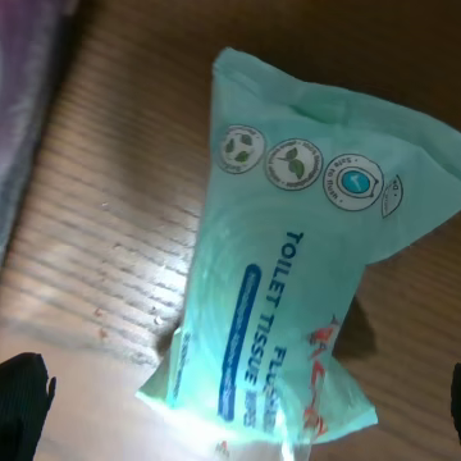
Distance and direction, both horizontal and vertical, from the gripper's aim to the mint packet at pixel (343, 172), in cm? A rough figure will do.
2 to the right and 4 up
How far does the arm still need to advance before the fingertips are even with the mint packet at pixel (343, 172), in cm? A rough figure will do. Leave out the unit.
3
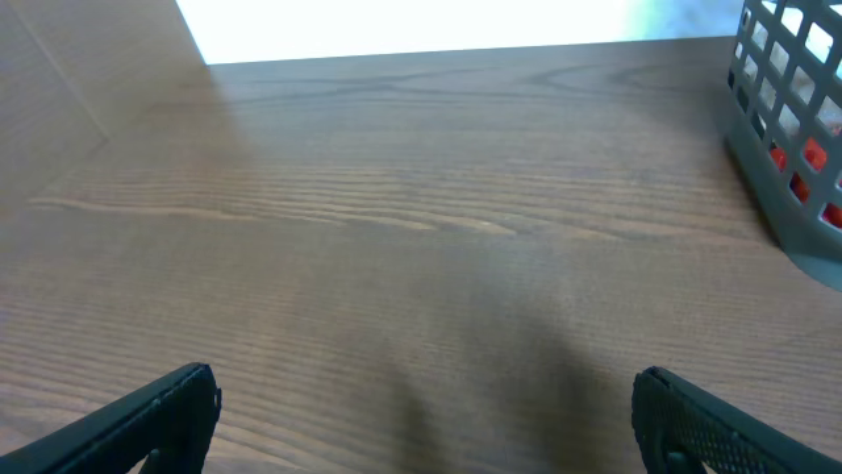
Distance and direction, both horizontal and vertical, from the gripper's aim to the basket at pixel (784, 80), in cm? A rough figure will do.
21 to the right and 5 up
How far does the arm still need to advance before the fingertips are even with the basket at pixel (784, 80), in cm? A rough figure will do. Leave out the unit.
20
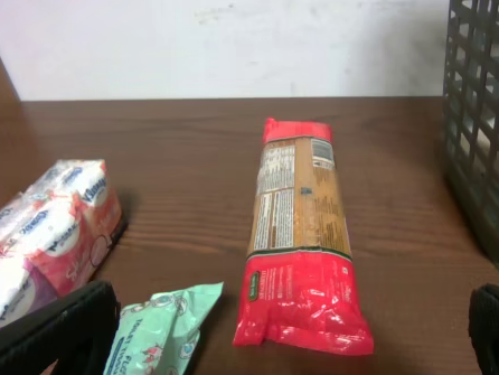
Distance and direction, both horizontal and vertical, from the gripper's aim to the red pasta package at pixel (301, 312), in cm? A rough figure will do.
1 to the right and 12 down
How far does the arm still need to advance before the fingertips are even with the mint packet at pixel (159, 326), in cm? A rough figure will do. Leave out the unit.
8
